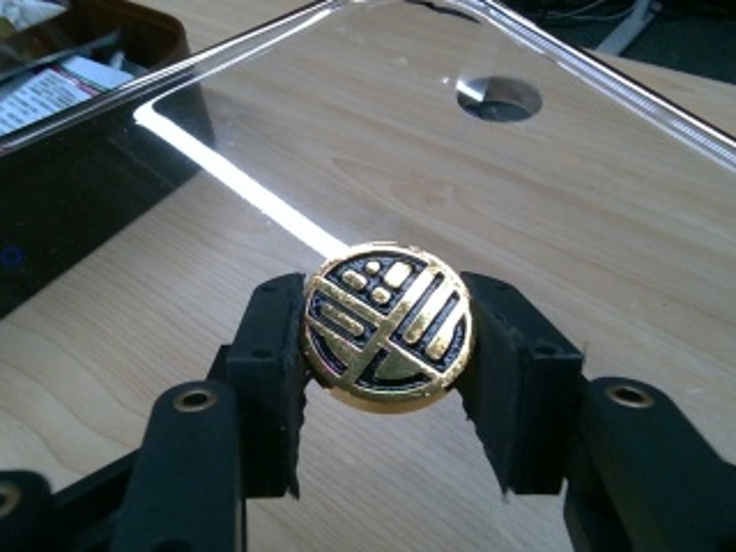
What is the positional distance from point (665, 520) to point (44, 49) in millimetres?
362

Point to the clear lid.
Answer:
(587, 196)

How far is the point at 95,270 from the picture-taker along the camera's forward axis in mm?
228

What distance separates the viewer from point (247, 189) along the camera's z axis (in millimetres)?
262

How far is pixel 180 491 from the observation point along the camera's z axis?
5.1 centimetres

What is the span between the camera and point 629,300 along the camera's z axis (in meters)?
0.21

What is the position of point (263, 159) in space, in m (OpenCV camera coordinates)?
(-0.059, -0.065, 0.277)

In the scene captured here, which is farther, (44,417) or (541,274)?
(541,274)

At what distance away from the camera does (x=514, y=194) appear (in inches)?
10.00

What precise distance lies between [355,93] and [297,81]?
4.1 cm

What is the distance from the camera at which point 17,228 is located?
19.9cm

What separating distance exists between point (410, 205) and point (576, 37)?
171.3cm

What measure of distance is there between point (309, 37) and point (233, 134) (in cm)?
12.1

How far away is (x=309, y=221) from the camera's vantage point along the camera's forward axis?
0.24 metres

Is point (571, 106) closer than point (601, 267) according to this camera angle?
No

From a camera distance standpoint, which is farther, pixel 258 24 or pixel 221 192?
pixel 258 24

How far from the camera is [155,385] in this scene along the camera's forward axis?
19.1 centimetres

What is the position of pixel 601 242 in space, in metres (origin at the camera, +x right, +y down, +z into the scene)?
(0.106, -0.015, 0.234)
